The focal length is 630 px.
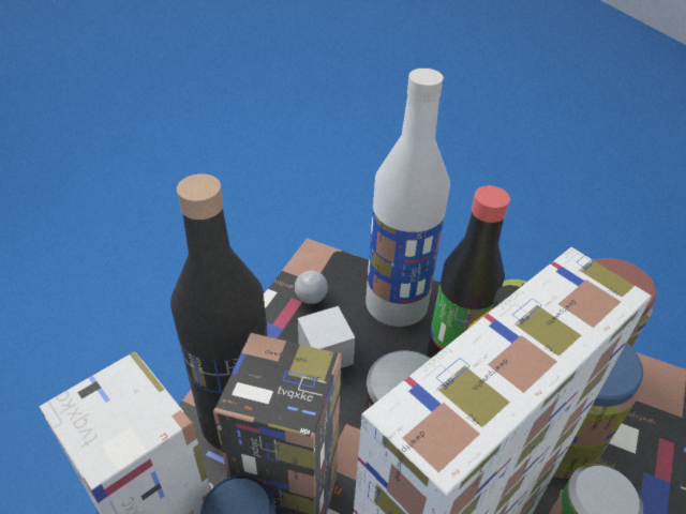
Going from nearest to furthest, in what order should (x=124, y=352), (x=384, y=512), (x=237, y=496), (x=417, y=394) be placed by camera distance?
(x=417, y=394) → (x=384, y=512) → (x=237, y=496) → (x=124, y=352)

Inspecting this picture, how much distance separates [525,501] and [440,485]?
25.2 cm

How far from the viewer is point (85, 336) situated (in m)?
1.835

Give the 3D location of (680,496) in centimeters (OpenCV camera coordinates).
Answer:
(32.2, 22.9, 60.1)

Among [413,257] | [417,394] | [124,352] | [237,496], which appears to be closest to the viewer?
[417,394]

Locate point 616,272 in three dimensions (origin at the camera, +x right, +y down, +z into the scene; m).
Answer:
(0.263, 0.015, 0.604)

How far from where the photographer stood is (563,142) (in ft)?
8.588

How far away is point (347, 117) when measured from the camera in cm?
271.6

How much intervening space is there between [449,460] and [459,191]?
2.138 meters

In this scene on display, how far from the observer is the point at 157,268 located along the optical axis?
2040mm

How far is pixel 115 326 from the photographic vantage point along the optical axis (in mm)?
1866

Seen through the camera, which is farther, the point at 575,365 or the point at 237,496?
the point at 237,496

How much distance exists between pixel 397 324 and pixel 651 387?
0.285m

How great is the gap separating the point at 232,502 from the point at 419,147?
0.347 metres

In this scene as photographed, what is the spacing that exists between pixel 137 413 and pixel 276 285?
0.385 metres

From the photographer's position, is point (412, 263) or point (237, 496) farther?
point (412, 263)

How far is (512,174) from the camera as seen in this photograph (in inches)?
96.64

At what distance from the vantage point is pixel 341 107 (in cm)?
277.1

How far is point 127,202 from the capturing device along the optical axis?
7.449 ft

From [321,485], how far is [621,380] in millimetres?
263

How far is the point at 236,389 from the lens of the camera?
439mm

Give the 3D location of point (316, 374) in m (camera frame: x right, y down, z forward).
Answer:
(-0.019, 0.084, 0.450)
